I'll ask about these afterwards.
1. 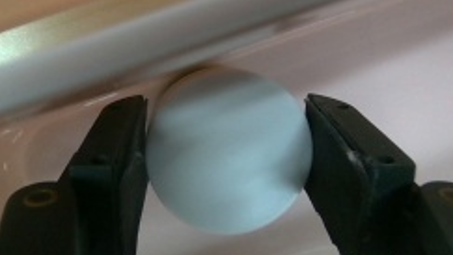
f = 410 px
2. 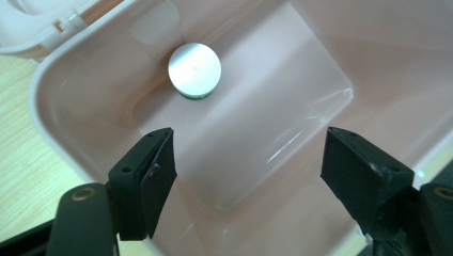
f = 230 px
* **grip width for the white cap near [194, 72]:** 4.1 cm
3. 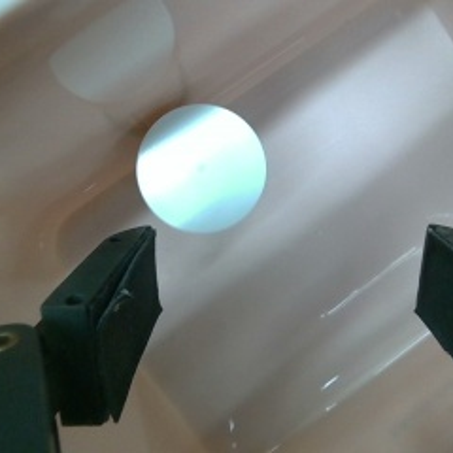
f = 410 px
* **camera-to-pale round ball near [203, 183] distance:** 12.8 cm
